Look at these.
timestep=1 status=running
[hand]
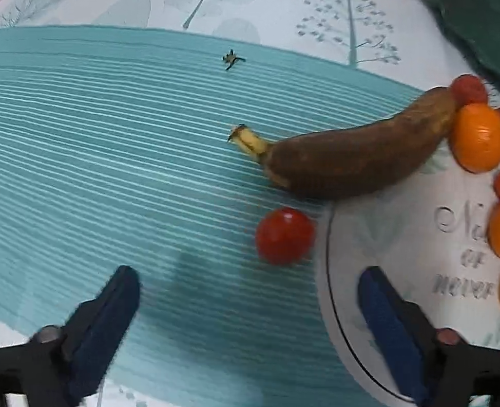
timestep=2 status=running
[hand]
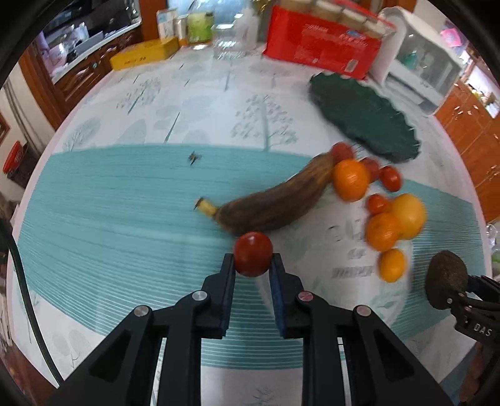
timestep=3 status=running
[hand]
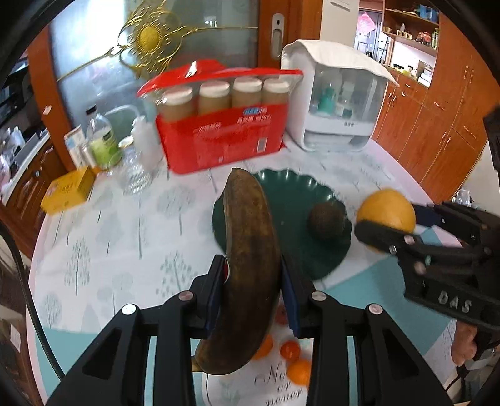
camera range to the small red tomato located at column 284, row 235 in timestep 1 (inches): 5.6
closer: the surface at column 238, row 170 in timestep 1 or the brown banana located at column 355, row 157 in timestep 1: brown banana located at column 355, row 157 in timestep 1
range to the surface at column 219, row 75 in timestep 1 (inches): 7.6
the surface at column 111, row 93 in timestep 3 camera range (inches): 14.2
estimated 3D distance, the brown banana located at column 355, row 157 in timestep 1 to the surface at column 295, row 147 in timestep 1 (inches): 1.2
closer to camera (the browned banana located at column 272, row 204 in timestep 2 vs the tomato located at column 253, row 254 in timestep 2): tomato
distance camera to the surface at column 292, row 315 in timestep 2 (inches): 2.6
